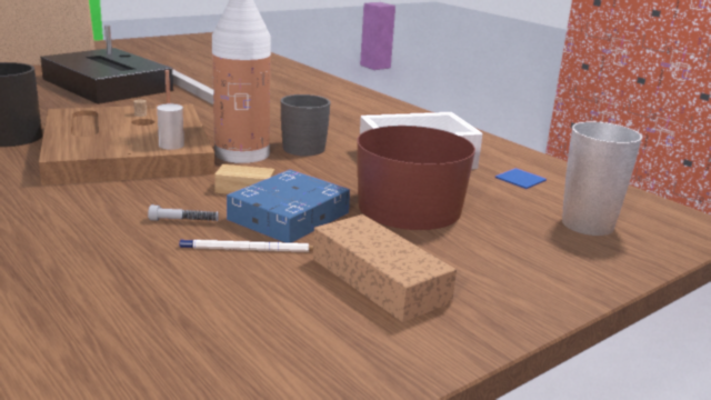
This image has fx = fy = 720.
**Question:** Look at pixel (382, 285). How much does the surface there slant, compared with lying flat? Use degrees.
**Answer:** 90°

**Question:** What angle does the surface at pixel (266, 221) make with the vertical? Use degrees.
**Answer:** 0°

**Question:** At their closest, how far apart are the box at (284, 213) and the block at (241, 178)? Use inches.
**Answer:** 0.3 in

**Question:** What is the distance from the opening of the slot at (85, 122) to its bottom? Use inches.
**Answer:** 0.3 in

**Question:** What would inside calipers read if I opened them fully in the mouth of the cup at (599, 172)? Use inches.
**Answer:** 2.6 in

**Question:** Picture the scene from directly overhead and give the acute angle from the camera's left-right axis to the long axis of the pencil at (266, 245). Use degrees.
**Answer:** 2°

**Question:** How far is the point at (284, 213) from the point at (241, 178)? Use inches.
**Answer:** 4.7 in

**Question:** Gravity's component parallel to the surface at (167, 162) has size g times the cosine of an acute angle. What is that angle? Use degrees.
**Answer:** 0°

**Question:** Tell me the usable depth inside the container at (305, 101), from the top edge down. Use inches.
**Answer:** 2.3 in

